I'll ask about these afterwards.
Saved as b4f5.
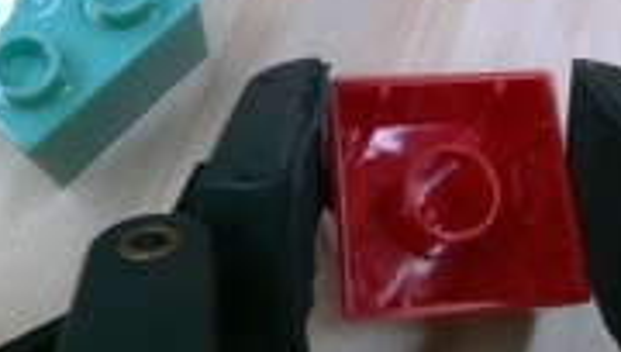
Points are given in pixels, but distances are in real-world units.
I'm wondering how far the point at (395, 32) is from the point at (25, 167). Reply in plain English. Going straight from the point at (25, 167) to the point at (395, 32) covers 0.063 m.
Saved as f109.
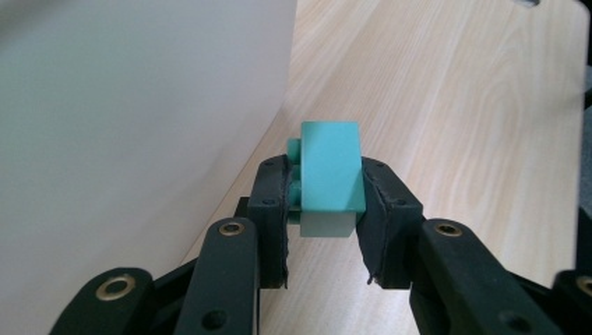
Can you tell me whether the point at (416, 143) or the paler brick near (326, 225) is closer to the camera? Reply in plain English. From the camera's viewpoint, the closer of the point at (416, 143) and the paler brick near (326, 225) is the paler brick near (326, 225).
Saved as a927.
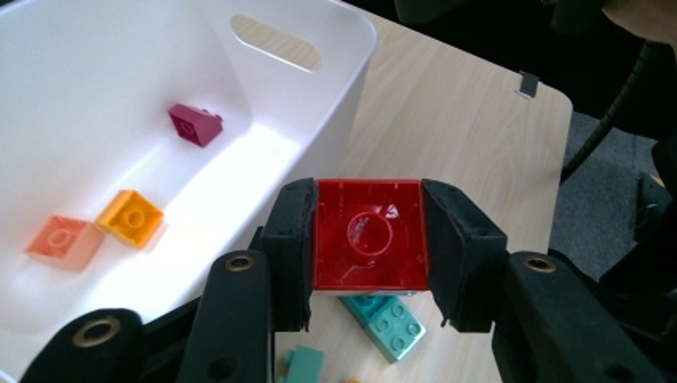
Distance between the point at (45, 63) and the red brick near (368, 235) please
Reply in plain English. Measured in 3D, the distance from the point at (45, 63) to the red brick near (368, 235) is 0.243 m.
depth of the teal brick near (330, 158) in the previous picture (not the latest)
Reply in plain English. Relative to the camera, the teal brick near (330, 158) in the previous picture (not the latest) sits at a depth of 0.091 m.
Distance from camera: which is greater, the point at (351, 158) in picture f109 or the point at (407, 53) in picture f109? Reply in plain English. Of the point at (351, 158) in picture f109 and the point at (407, 53) in picture f109, the one with the larger depth is the point at (407, 53) in picture f109.
